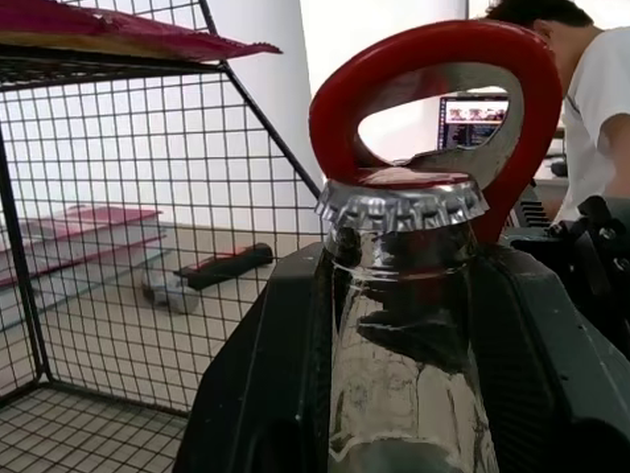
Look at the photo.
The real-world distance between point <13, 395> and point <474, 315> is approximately 37.4 cm.
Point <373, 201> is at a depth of 7.5 cm.
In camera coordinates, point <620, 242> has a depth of 14.8 cm.
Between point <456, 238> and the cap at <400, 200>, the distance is 1.1 cm.
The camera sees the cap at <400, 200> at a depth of 7.5 cm.
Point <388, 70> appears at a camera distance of 7.7 cm.
